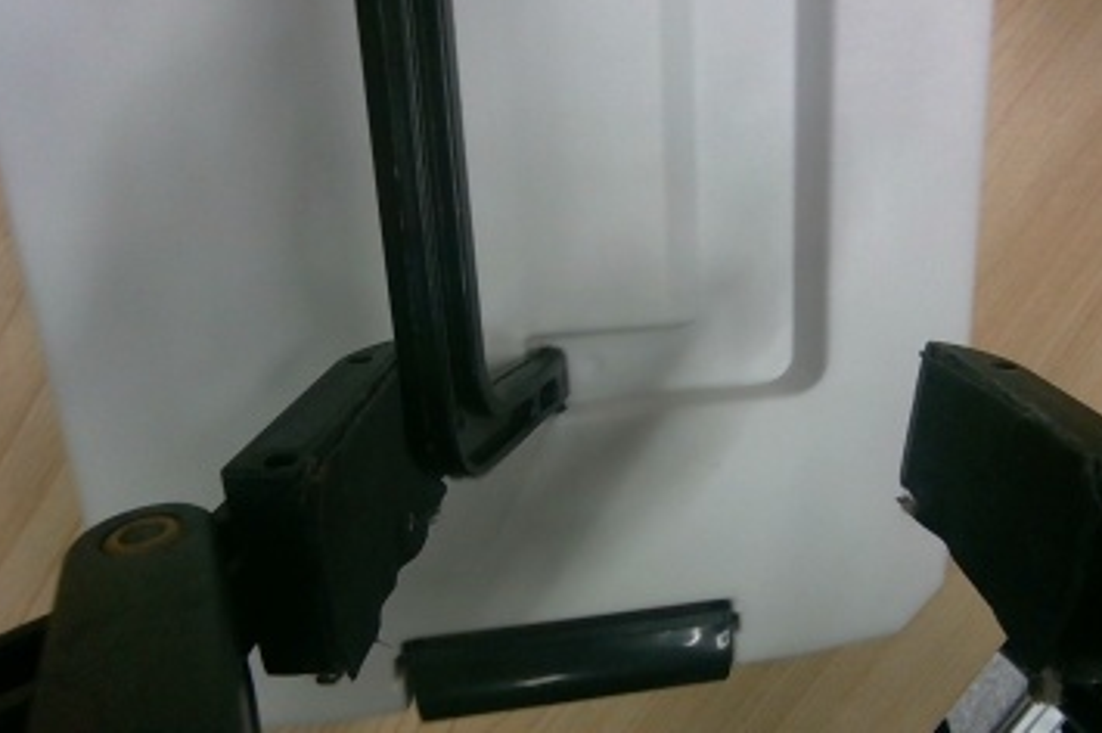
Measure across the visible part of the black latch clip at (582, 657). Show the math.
Actual span ≈ 7.2 cm
Endpoints: (404, 682), (733, 637)
Span in pixels = √((733 − 404)² + (682 − 637)²) = 332 px
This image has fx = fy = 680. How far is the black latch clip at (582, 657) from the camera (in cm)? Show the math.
Depth = focal length × actual span / span in pixels = 680 × 7.2 / 332 = 14.7 cm
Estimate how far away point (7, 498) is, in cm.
14.5
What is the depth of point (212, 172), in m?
0.119
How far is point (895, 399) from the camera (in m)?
0.147
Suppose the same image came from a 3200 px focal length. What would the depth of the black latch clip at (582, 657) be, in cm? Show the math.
Depth = focal length × actual span / span in pixels = 3200 × 7.2 / 332 = 69.4 cm
